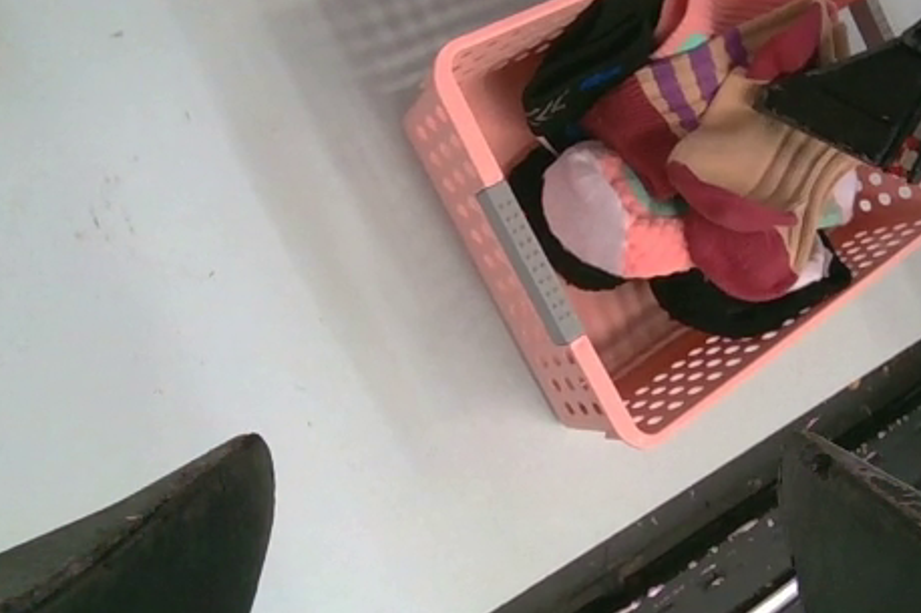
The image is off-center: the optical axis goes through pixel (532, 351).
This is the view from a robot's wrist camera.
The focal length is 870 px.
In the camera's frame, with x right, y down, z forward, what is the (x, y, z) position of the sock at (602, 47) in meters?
0.035, -0.155, 0.440

